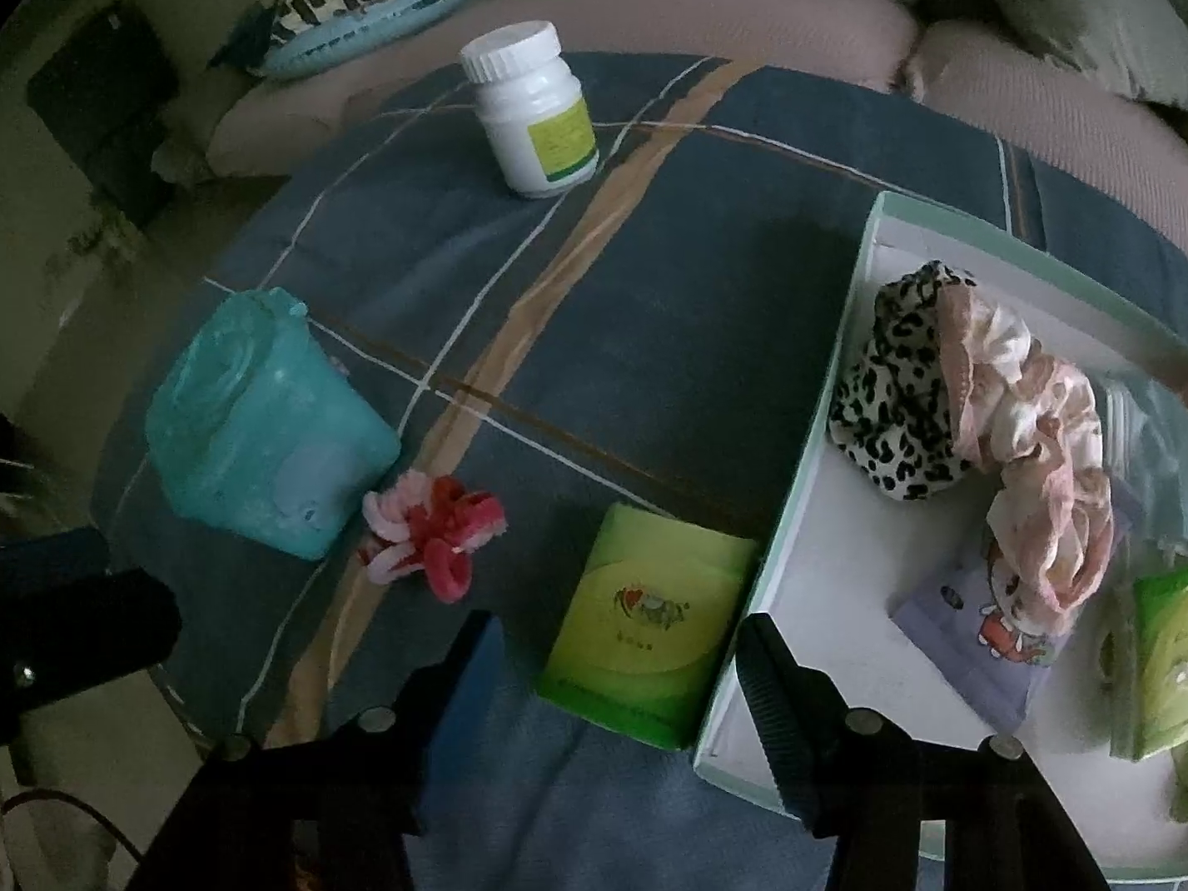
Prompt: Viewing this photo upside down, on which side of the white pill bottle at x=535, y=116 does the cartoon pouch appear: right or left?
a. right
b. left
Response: b

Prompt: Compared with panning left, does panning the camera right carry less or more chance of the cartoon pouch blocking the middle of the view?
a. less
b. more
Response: b

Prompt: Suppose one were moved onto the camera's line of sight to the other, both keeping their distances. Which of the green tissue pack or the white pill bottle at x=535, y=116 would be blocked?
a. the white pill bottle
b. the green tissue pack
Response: a

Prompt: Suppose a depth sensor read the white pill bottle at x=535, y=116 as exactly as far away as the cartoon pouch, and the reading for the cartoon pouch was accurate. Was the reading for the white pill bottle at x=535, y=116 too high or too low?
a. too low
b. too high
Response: a

